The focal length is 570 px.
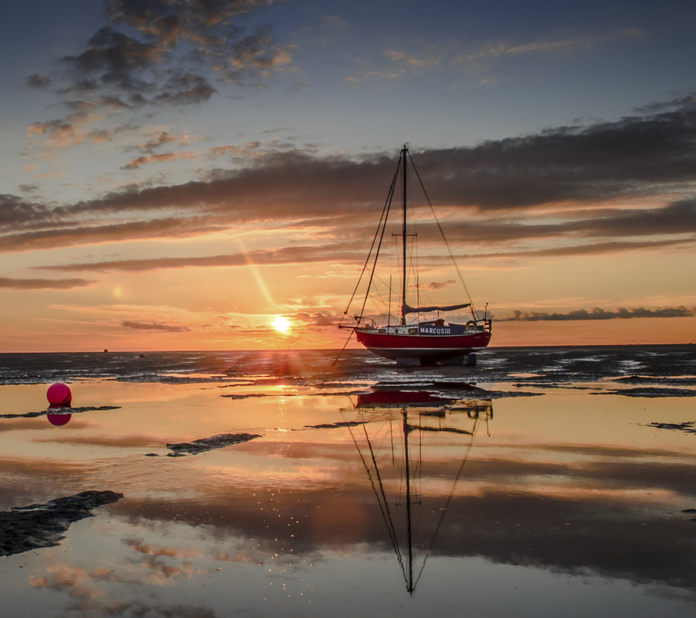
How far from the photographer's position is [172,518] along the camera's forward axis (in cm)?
982

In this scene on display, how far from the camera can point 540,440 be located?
1704 cm

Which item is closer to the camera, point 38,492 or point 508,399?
point 38,492

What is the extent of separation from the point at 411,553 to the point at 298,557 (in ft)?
5.22

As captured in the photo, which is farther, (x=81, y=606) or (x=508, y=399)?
(x=508, y=399)

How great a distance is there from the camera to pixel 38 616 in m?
6.40

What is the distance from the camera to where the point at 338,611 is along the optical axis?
6444 mm

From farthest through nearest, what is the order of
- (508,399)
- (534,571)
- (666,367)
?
(666,367) > (508,399) > (534,571)

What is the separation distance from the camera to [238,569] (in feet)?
25.0

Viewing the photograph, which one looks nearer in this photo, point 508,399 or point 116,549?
point 116,549

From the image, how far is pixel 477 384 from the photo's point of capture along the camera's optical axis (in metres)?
37.1

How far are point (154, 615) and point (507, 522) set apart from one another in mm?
5661

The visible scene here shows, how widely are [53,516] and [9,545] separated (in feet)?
4.50

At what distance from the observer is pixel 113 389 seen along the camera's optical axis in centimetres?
3946

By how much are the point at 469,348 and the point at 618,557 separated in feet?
175

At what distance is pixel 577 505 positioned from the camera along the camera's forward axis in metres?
10.4

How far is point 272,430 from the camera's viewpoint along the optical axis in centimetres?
1946

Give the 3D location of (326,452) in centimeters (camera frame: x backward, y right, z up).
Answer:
(-1562, -59, -391)

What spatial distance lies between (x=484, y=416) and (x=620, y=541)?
43.9 ft

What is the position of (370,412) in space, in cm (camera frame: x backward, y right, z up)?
(-2375, 92, -431)

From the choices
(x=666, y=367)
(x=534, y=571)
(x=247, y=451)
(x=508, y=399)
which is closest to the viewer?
(x=534, y=571)

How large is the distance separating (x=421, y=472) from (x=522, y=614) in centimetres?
671

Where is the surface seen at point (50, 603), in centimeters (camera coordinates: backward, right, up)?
(-668, -344, -343)
